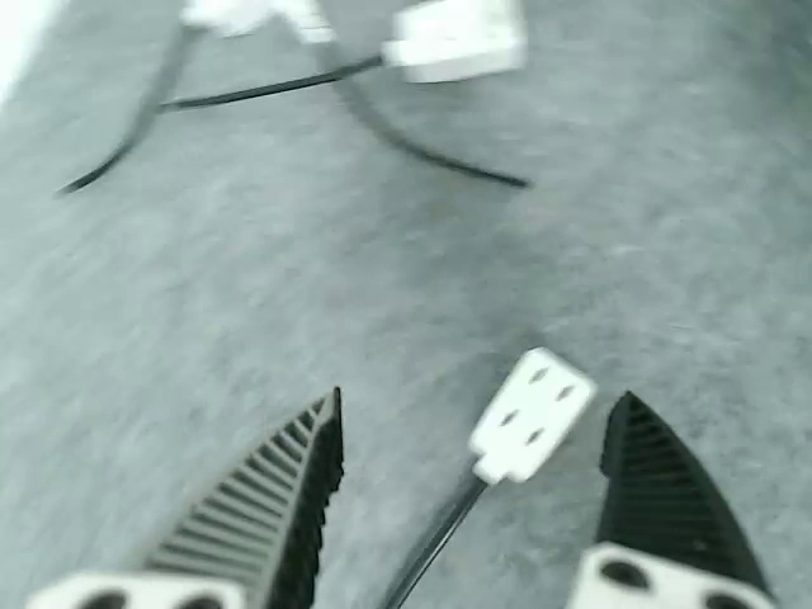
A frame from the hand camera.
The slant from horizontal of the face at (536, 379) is 19 degrees.
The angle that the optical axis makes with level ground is 73 degrees.
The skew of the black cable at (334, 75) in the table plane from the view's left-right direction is 8 degrees.
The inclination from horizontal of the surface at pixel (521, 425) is 4 degrees.
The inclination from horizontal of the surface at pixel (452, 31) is 9 degrees.
